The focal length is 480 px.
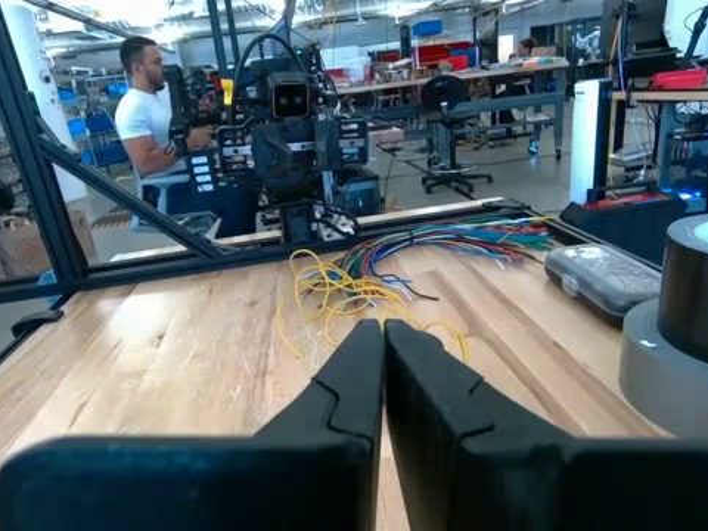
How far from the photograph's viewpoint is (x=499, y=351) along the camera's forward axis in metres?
0.438

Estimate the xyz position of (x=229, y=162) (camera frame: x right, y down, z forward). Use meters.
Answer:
(-0.151, -0.124, 0.572)

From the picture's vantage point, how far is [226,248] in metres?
0.759

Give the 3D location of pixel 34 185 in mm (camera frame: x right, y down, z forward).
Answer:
(-452, -114, 655)

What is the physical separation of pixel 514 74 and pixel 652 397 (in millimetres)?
4543

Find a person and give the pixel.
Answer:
(149, 117)

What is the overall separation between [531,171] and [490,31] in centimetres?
143.6

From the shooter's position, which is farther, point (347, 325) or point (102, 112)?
point (102, 112)

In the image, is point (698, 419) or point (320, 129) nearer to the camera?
point (698, 419)

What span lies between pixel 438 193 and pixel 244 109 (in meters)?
3.418

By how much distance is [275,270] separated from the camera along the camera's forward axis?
2.316 ft

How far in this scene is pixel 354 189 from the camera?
2581mm

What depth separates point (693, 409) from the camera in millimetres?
305

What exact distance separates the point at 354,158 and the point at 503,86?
14.342 ft

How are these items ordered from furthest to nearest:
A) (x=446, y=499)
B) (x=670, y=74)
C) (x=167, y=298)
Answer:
1. (x=670, y=74)
2. (x=167, y=298)
3. (x=446, y=499)

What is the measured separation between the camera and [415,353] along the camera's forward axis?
8.5 centimetres

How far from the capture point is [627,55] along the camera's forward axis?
350.8 cm

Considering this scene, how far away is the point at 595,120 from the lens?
229.4 cm
